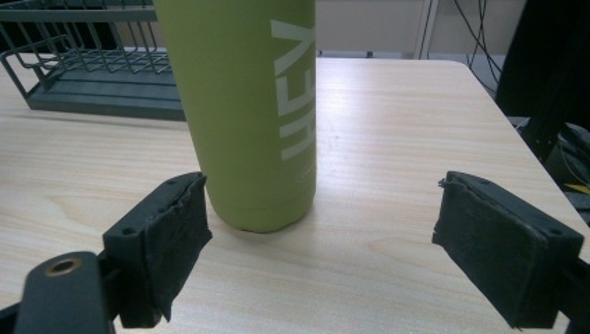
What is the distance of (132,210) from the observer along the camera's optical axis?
7.2 centimetres

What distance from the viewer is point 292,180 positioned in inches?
6.64

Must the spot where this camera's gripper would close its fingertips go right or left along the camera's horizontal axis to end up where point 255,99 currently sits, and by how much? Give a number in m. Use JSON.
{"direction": "left", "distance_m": 0.026}

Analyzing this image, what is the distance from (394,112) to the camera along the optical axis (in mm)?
310

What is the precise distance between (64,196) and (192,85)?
0.160 meters

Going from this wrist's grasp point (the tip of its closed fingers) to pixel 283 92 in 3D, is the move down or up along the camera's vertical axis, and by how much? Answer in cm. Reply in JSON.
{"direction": "up", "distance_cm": 4.2}

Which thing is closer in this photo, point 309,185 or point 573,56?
point 309,185

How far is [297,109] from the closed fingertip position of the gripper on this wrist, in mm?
50

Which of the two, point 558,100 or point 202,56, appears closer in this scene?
point 202,56

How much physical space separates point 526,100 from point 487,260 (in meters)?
1.432

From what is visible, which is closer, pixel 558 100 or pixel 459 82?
pixel 459 82

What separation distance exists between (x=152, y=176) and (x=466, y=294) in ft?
0.739

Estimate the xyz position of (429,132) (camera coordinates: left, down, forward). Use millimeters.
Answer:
(-124, -32, 276)

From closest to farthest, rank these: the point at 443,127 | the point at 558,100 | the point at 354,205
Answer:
1. the point at 354,205
2. the point at 443,127
3. the point at 558,100

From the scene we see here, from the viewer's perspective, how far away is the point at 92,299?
4.9 centimetres

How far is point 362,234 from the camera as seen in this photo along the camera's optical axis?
187 mm

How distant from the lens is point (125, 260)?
63 millimetres

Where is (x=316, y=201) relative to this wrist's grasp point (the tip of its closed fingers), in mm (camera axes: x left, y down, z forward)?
(-7, 15, 99)

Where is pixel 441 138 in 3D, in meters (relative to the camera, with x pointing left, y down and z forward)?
(-0.132, -0.026, 0.269)

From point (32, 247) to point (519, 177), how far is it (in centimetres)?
33.6

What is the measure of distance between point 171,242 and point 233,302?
93mm

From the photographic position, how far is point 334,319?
0.145m

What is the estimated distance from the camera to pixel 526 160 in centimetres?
24.1

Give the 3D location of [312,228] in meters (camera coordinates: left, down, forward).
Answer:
(-0.012, 0.038, 0.191)

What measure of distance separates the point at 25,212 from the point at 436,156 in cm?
30.9

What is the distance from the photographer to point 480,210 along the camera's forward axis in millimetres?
79

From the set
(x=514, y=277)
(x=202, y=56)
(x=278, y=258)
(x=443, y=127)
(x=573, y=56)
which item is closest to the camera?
(x=514, y=277)
